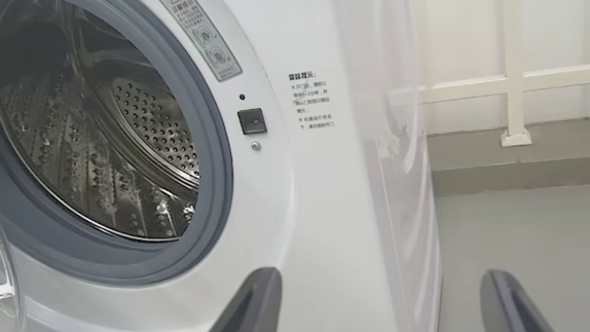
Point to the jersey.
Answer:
No jersey visible
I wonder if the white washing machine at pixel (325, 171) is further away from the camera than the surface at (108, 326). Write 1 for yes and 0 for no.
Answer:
0
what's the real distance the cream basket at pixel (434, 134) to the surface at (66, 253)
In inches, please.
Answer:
Not in the image
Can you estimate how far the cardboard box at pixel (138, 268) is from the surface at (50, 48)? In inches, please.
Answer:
Cardboard box not found
